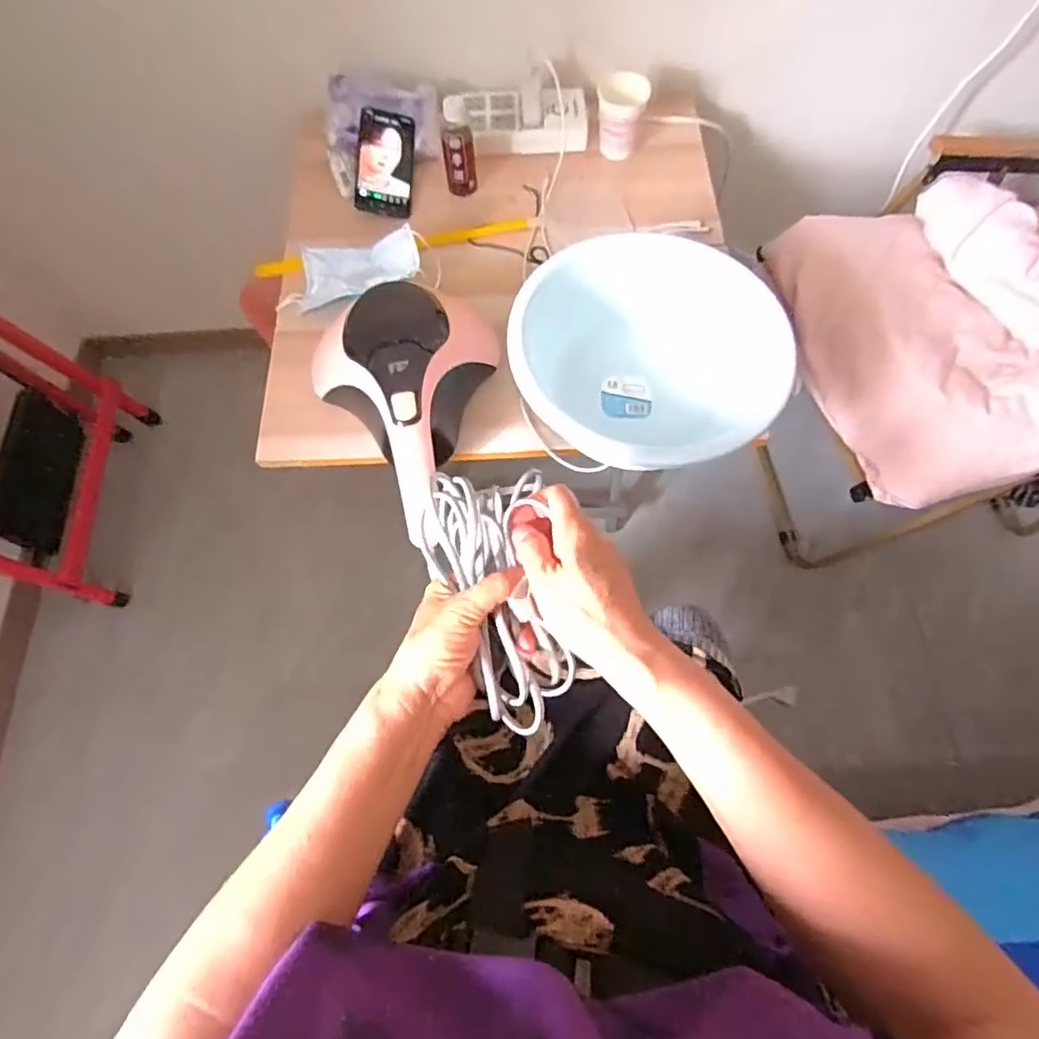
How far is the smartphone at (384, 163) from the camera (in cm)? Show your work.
Edge pixels: (389, 111), (382, 216)
True size parallel to the image plane: about 14.8 cm
Size in the image = sqrt((389 - 382)^2 + (216 - 111)^2) = 105 px
Focal length: about 580 px
Depth = focal length * true size / size in the image = 580 * 14.8 / 105 = 81.8 cm
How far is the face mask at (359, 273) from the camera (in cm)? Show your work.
Edge pixels: (304, 280), (419, 253)
True size parallel to the image plane: about 14.9 cm
Size in the image = sqrt((419 - 304)^2 + (280 - 253)^2) = 118 px
Depth = focal length * true size / size in the image = 580 * 14.9 / 118 = 73.2 cm
